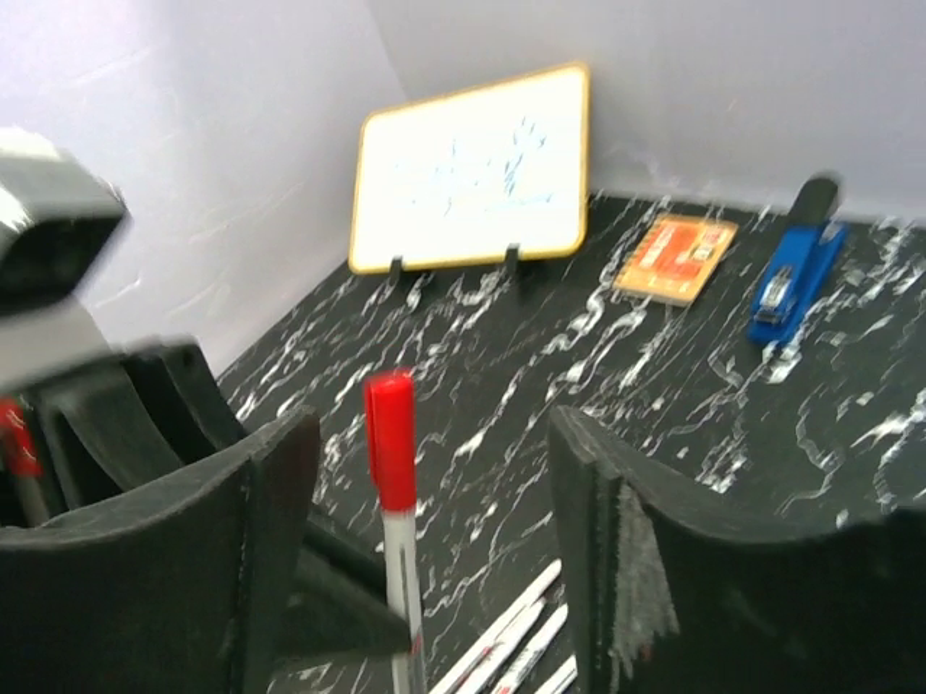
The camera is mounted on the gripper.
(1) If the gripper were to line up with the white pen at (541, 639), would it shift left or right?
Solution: right
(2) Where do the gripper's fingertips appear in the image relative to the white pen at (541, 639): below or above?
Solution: above
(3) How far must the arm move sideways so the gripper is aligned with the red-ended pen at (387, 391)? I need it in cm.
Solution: 1.3 cm left
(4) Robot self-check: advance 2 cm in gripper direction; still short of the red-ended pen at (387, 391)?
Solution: no
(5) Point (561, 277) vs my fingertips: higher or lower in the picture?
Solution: higher
